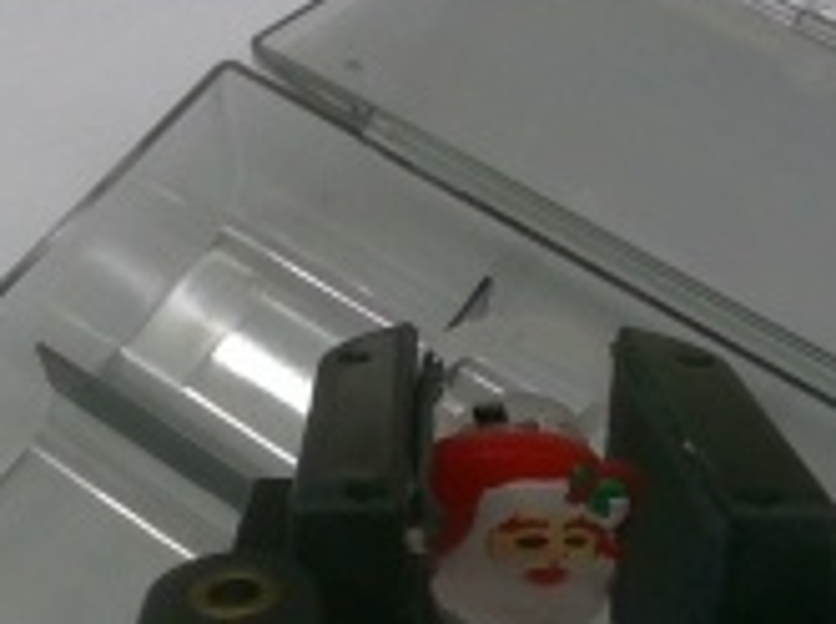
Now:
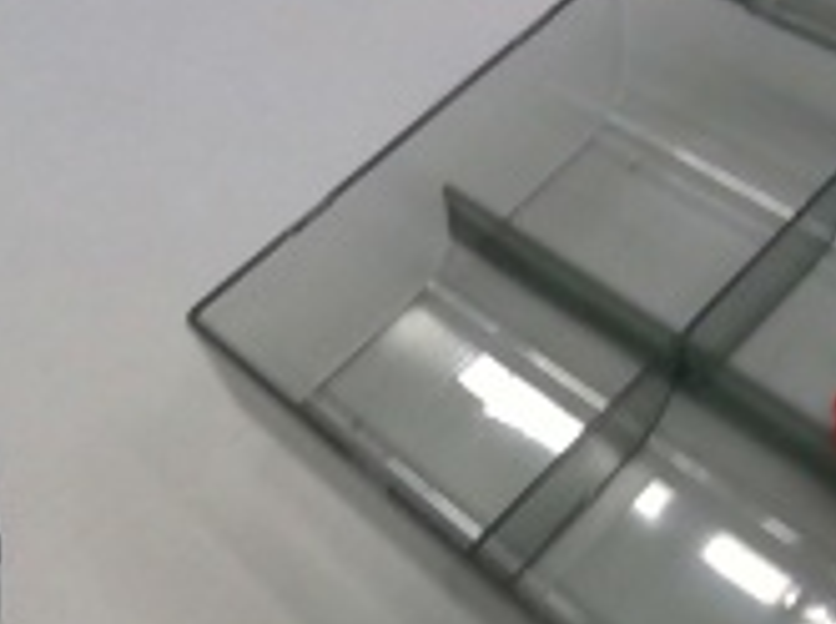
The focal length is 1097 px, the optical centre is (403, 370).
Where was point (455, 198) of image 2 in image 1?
[51, 356]
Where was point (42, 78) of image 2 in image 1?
out of view
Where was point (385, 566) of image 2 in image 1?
out of view
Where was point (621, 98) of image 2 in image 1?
[237, 202]
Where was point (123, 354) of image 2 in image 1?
out of view
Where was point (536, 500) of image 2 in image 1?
out of view
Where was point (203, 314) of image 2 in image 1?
out of view
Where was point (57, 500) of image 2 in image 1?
out of view
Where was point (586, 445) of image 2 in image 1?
out of view
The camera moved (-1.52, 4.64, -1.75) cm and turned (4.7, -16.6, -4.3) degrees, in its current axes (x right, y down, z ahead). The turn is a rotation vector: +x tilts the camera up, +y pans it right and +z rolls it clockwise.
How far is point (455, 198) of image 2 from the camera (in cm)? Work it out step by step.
In image 1: (51, 356)
Lens distortion: small
Corrected for the turn = (51, 356) rotated by (-4.7, 16.6, 4.3) degrees = (378, 432)
Shift in y = 432 − 198 = 234 px
Pixels from centre = 432 − 370 = 62 px
Depth = (focal length × move down − pixels from centre × move ahead) / shift = (1097 × 4.64 − 62 × (-1.75)) / 234 = (5090.08 − (-108.5)) / 234 = 5198.58 / 234 = 22.2 cm
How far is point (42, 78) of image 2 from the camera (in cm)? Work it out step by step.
In image 1: out of view, so can't triangulate
Depth by eye ≈ 30.2 cm
